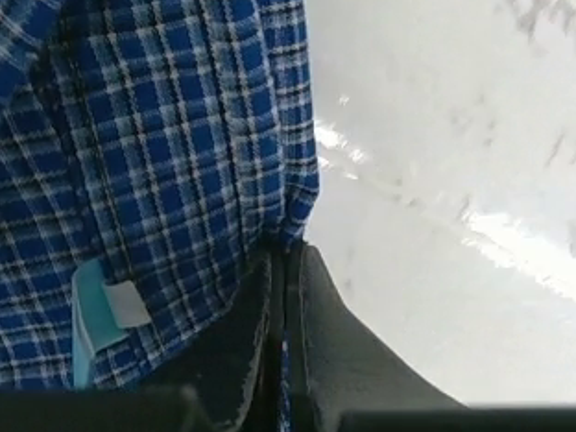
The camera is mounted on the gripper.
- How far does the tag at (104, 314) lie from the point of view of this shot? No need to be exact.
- 5 in
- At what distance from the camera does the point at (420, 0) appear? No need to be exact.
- 6 in
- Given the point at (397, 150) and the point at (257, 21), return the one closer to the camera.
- the point at (257, 21)
